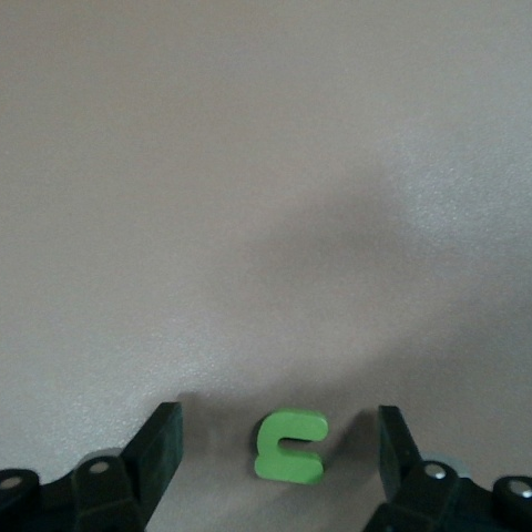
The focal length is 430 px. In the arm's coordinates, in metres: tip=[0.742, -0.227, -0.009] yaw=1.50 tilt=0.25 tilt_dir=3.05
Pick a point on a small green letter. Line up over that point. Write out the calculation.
Small green letter: pixel (276, 462)
Spot straight below the gripper: (279, 433)
Offset right in the image ≈ 0.001 m
Offset up in the image ≈ -0.008 m
Image right, in the arm's axes = (cos(yaw), sin(yaw)) = (cos(1.50), sin(1.50)) = (0.071, 0.997)
Image up, in the arm's axes = (-sin(yaw), cos(yaw)) = (-0.997, 0.071)
Move = offset right × image right + offset up × image up = 0.001 × (0.071, 0.997) + (-0.008) × (-0.997, 0.071) = (0.008, 0.000) m
Goal = tip + move = (0.742, -0.227) + (0.008, 0.000) = (0.750, -0.227) m
Length of the move = √(0.008² + 0.000²) = 0.008 m
Lined up already (within 0.02 m)? 0.008 < 0.02, so yes
